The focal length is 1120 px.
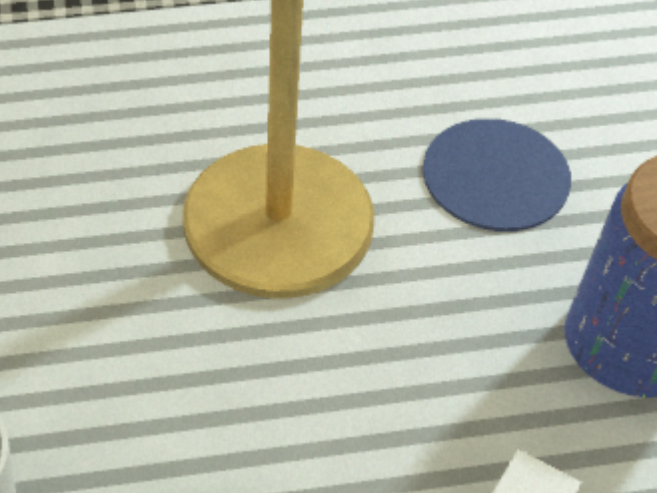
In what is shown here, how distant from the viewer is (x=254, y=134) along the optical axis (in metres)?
0.805

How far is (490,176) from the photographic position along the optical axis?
0.787 metres

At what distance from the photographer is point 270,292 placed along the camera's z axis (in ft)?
2.324

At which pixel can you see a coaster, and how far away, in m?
[496,174], 0.789 m

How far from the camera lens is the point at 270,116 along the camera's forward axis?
0.668m

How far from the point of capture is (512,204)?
77.2 centimetres

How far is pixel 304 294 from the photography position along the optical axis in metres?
0.715

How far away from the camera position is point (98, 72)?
83.6 cm
